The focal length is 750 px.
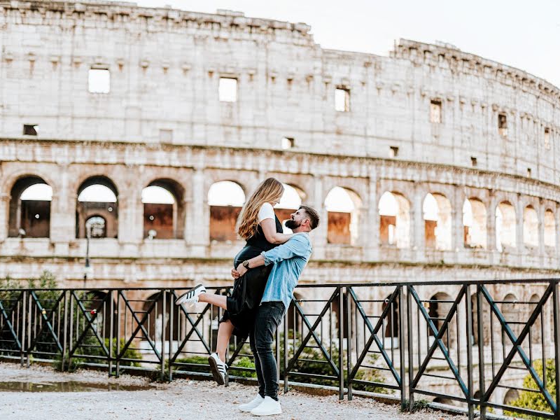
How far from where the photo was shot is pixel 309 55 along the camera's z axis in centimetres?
2940

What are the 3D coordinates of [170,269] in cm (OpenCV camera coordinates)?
(-391, 214, 2672)

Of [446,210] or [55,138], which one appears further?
[446,210]

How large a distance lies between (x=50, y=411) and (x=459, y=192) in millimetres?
27112

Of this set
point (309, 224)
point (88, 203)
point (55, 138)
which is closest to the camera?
point (309, 224)

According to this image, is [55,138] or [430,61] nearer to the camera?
[55,138]

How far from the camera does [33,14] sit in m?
26.9

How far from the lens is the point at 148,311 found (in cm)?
1004

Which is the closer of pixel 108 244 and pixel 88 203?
pixel 108 244

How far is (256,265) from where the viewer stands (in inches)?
254

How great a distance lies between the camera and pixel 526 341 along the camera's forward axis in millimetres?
25047

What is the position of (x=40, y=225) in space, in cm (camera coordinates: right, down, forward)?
(-963, 60, 3003)

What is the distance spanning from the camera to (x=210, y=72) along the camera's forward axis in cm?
2816

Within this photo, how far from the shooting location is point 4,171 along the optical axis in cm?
2635

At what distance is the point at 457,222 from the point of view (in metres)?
32.0

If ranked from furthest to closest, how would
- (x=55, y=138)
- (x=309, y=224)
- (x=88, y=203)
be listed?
(x=88, y=203) > (x=55, y=138) > (x=309, y=224)

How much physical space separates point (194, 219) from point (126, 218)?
2.44m

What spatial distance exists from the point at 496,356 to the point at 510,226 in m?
13.4

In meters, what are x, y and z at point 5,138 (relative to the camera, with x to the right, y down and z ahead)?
(-9.63, -2.52, 26.20)

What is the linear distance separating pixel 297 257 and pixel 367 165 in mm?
23569

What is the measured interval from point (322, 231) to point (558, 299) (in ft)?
77.1

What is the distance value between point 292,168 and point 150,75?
249 inches

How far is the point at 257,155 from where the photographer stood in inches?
1107
